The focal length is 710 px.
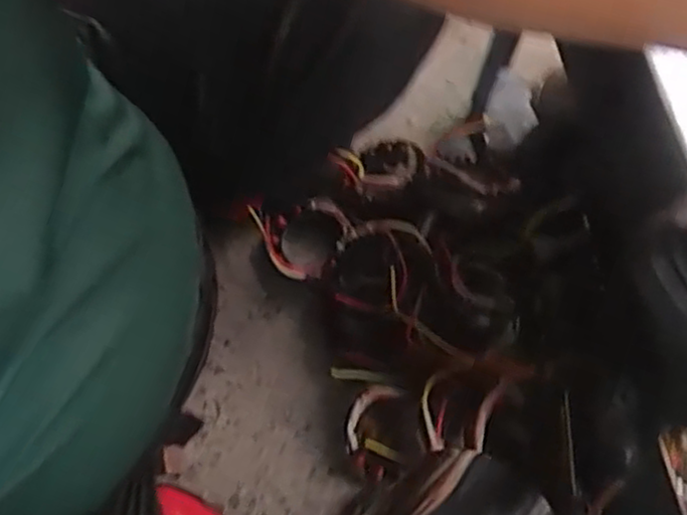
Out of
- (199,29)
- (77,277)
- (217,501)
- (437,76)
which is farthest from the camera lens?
(437,76)

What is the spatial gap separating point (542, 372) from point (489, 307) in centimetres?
10.5

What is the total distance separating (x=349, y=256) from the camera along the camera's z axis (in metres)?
0.86

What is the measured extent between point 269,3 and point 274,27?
0.02 m

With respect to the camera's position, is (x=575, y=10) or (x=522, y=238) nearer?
(x=575, y=10)

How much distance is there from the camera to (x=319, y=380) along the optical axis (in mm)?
890

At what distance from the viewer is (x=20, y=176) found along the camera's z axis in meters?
0.32

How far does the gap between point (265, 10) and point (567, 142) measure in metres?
0.41

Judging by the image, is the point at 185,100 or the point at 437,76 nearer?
the point at 185,100

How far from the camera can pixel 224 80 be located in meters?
0.58

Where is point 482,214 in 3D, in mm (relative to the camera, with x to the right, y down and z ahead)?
(158, -49, 805)

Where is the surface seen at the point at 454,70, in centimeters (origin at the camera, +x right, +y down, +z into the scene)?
(16.2, -27.3, 103.4)

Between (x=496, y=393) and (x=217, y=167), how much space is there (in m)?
0.40

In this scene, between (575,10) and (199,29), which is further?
(199,29)

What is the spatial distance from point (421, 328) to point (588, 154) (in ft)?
0.87

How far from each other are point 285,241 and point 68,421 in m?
0.56

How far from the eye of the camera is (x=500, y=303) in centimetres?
76.3

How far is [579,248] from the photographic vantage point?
2.853ft

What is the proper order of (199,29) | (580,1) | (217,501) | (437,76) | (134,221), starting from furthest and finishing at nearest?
1. (437,76)
2. (217,501)
3. (199,29)
4. (134,221)
5. (580,1)

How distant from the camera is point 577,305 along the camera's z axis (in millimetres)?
849

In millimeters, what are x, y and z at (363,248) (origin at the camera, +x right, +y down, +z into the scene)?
(24, -10, 854)

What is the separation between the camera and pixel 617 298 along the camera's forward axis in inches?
31.98

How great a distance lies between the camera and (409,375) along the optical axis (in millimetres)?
830
